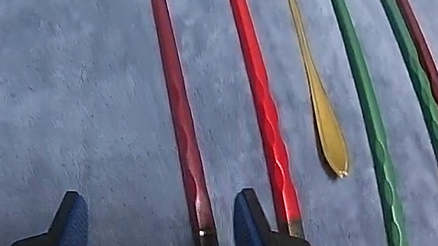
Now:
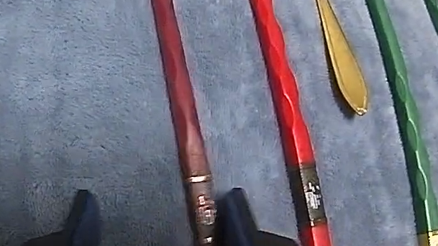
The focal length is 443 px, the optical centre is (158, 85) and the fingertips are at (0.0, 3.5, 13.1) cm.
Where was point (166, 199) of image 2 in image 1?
out of view
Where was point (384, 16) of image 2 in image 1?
[368, 85]
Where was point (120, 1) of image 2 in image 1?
[139, 82]
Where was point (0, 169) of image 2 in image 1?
[37, 223]
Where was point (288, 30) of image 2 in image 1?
[281, 104]
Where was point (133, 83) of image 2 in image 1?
[149, 153]
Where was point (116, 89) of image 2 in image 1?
[135, 158]
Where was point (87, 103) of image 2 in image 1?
[111, 170]
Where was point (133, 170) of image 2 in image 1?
[149, 224]
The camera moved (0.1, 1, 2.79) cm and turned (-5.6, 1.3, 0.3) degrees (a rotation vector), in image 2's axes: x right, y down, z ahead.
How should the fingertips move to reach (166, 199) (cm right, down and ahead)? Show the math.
In image 1: out of view, so can't triangulate
Depth by eye ≈ 12.6 cm
Right of the camera = (x - centre x) × depth / focal length = (166 - 158) × 12.6 / 443 = 0.2 cm
Down from the camera = (y - centre y) × depth / focal length = (199 - 85) × 12.6 / 443 = 3.2 cm
From the fingertips = (right, down, depth) - fingertips = (0.2, 3.2, 12.6) - (0.0, 3.5, 13.1) = (0.2, -0.3, -0.5) cm
Would the fingertips close on that exact spot? yes
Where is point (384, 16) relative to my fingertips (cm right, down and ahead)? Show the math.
In image 1: (368, 85)
Lens distortion: too large to triangulate
Depth by eye ≈ 16.0 cm
Right of the camera ≈ 9.1 cm
Down from the camera ≈ -2.8 cm
From the fingertips = (right, down, depth) - fingertips = (9.1, -2.8, 16.0) - (0.0, 3.5, 13.1) = (9.1, -6.3, 2.9) cm
Would the fingertips close on that exact spot? no
